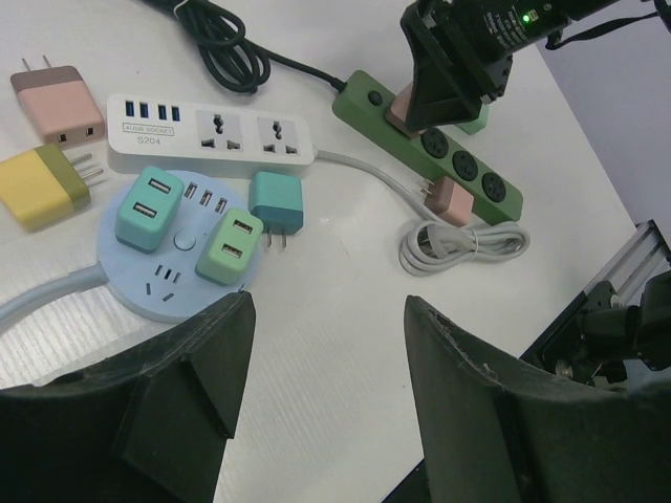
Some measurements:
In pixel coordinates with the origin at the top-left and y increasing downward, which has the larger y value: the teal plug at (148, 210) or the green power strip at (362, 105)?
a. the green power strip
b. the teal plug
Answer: b
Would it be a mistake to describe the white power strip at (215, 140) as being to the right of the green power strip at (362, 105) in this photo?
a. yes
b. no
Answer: a
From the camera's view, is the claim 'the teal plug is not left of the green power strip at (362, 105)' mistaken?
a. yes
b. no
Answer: a
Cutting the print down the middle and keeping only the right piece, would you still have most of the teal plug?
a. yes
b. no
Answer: b
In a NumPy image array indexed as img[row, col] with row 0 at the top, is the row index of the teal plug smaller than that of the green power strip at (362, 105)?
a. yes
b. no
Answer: b
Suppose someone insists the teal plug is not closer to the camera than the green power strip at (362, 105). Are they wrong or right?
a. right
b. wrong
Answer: b
